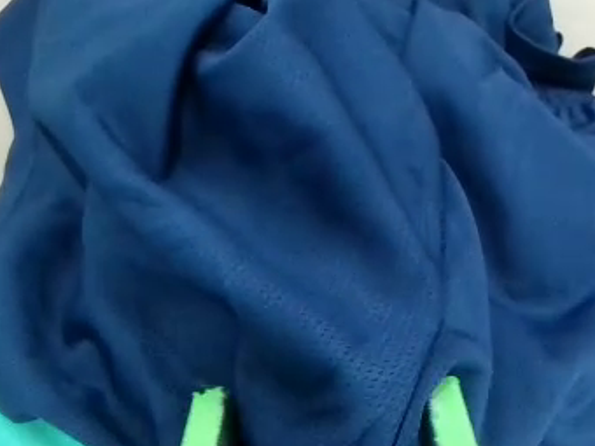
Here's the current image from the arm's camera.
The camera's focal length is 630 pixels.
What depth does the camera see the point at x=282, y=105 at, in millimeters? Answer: 146
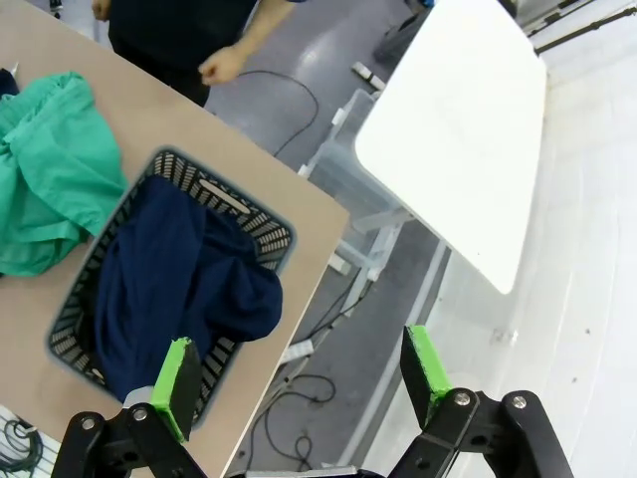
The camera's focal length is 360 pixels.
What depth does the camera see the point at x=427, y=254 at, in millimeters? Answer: 1935
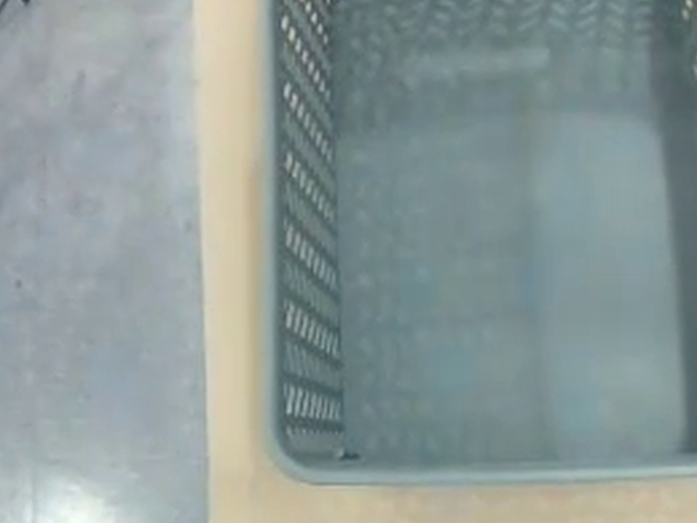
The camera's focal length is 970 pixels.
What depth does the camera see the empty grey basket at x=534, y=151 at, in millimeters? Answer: 520
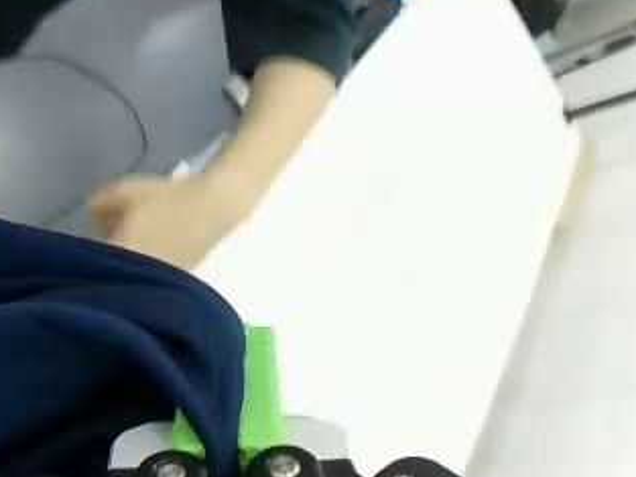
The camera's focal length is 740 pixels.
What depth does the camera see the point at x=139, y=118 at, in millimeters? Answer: 1925
